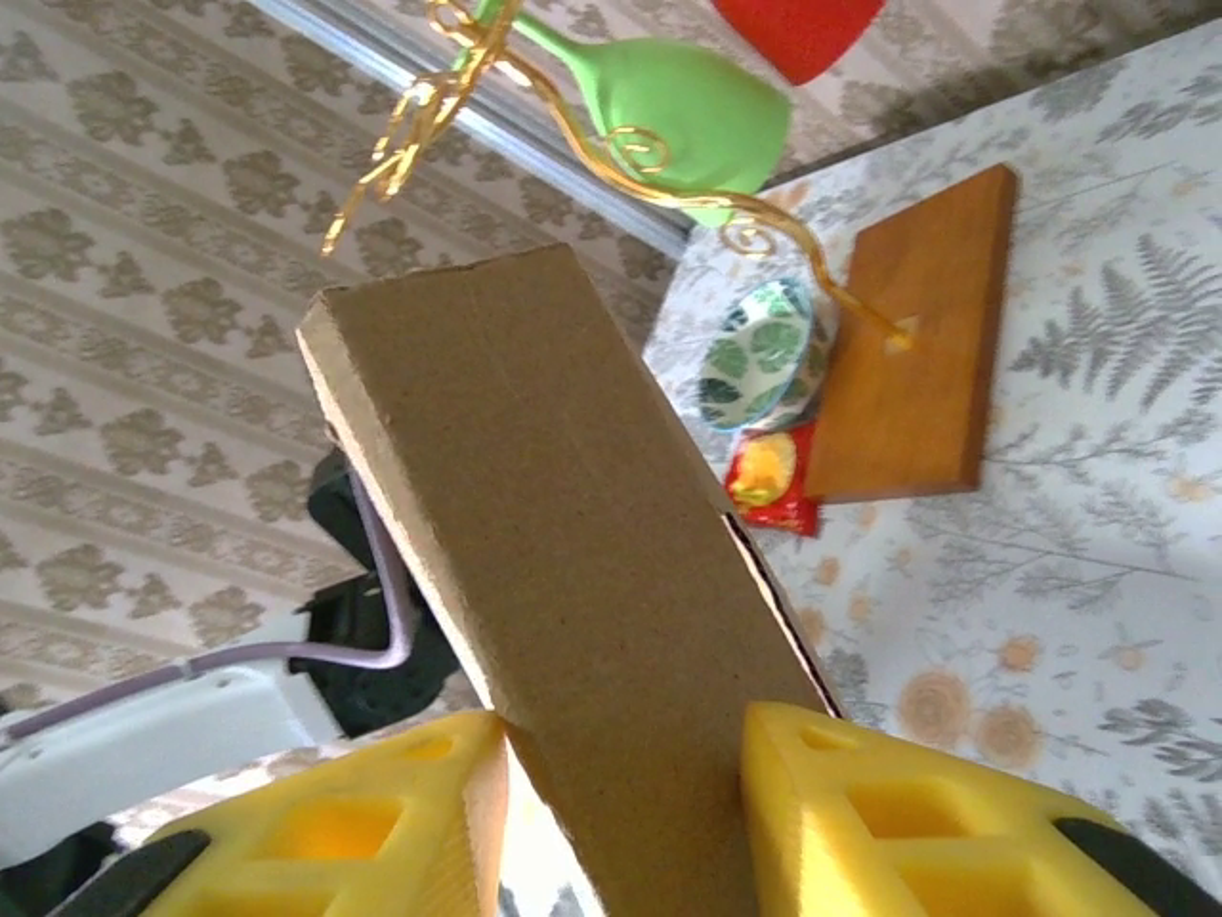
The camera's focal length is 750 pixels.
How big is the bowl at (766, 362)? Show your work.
Actual size ≈ 11.3 cm
Edge pixels: (733, 429), (805, 286)
Apparent size = √((805 - 733)² + (429 - 286)²) = 160 px
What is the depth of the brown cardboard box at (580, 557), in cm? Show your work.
Actual size ≈ 9.1 cm
Edge pixels: (425, 274), (749, 863)
Apparent size = √((749 - 425)² + (863 - 274)²) = 672 px
Depth = focal length × actual size / apparent size = 750 × 9.1 / 672 = 10.2 cm
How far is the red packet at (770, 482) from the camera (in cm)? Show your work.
Actual size ≈ 7.1 cm
Edge pixels: (768, 432), (772, 526)
Apparent size = √((772 - 768)² + (526 - 432)²) = 94 px
Depth = focal length × actual size / apparent size = 750 × 7.1 / 94 = 56.6 cm
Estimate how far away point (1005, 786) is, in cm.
6.9
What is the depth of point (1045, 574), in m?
0.355
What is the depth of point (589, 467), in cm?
10.7
